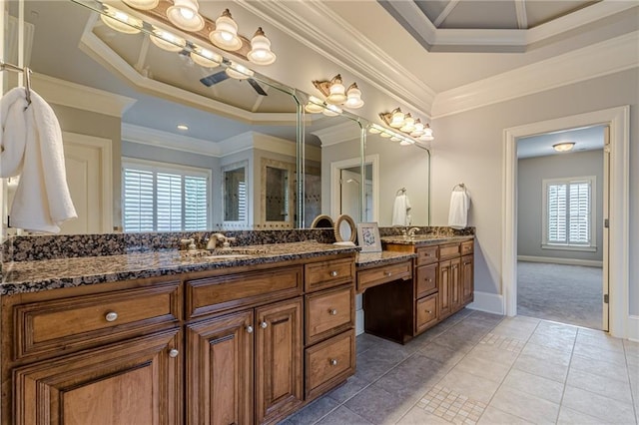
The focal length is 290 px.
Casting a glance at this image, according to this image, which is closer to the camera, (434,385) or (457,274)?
(434,385)

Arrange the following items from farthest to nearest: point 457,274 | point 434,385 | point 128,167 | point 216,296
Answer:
point 457,274, point 434,385, point 128,167, point 216,296

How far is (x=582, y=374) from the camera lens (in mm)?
1979

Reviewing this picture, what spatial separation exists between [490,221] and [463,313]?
3.69 feet

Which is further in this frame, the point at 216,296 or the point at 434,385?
the point at 434,385

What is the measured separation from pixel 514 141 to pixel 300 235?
2792 millimetres

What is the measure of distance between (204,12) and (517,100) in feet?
10.8

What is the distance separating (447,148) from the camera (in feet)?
12.3

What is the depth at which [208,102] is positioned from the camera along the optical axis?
1780mm

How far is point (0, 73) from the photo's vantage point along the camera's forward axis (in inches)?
39.2

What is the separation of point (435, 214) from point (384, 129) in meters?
1.45

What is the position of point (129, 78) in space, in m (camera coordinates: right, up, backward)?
(-0.97, 0.68, -1.45)

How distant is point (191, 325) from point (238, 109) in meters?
1.39

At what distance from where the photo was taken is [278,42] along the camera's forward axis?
2068 mm

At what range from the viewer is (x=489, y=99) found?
3.39 m

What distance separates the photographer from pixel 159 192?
5.08ft

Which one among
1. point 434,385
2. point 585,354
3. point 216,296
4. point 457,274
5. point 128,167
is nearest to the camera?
point 216,296

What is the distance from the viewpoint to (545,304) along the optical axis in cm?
361

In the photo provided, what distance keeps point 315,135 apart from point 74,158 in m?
1.56

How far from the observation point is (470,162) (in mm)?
3553

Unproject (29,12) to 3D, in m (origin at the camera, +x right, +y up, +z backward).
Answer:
(-1.22, 0.84, -1.20)

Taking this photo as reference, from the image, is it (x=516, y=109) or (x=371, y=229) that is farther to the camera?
(x=516, y=109)

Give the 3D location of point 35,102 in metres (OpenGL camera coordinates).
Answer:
(-0.91, 0.35, -0.91)
